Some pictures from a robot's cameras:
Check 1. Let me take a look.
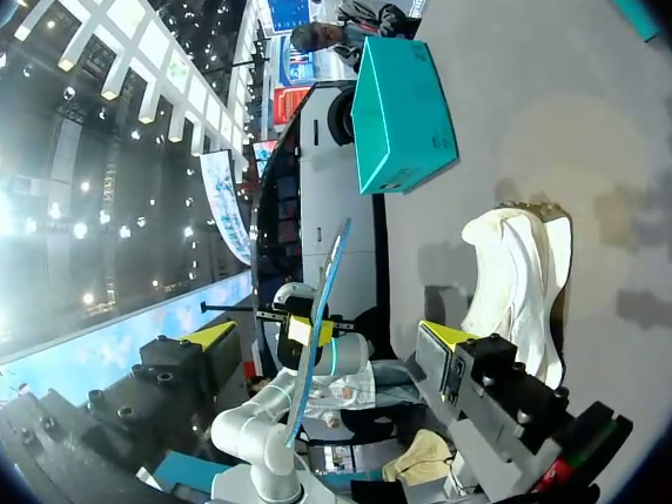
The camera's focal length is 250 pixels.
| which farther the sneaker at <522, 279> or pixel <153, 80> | pixel <153, 80> |
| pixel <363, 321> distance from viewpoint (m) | 2.71 |
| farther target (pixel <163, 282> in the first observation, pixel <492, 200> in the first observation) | pixel <163, 282> in the first observation |
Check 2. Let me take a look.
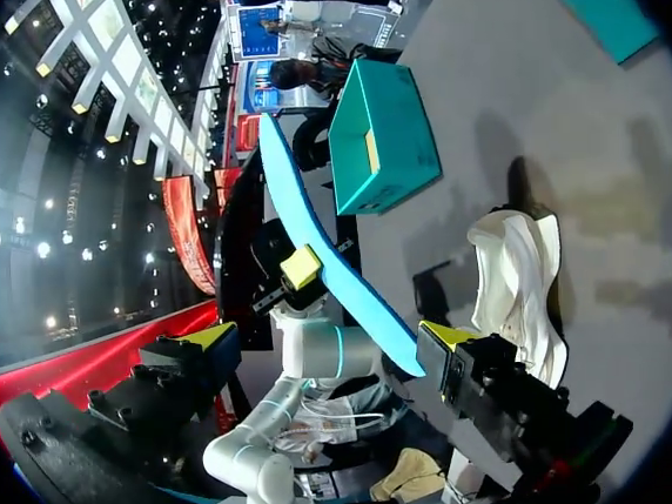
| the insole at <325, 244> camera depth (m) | 0.17 |
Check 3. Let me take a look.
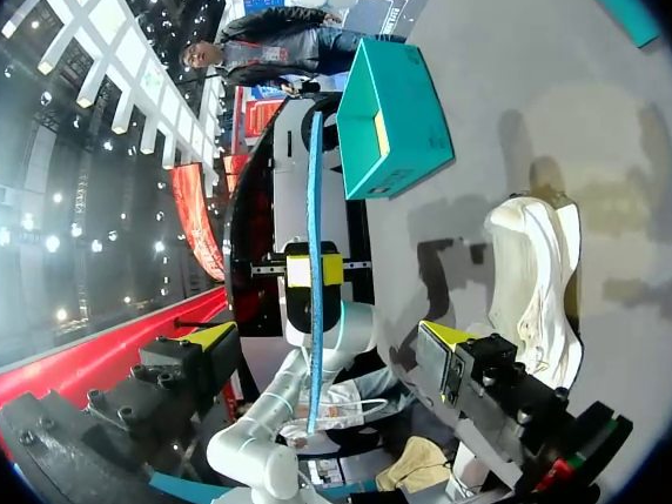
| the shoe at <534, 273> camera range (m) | 0.19 |
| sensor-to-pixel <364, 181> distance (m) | 0.55 |
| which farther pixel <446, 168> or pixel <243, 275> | pixel <243, 275> |
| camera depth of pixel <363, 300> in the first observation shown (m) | 2.75 |
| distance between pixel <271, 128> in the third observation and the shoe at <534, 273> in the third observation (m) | 2.99 |
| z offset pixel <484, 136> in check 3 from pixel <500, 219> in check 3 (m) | 0.11 |
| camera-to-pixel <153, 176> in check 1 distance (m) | 4.71 |
